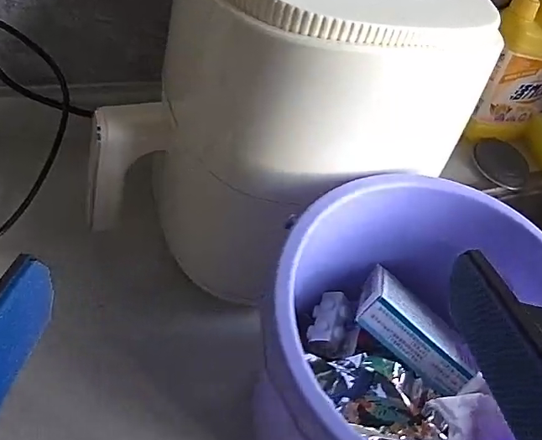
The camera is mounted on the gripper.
[INFO] true distance the spot at (321, 339) to the spot at (456, 429): 105 millimetres
[INFO] depth to the spot at (381, 213): 308 millimetres
[INFO] the spot at (474, 232) depth estimate: 316 millimetres
[INFO] the spot at (456, 429) depth (from camera): 259 millimetres
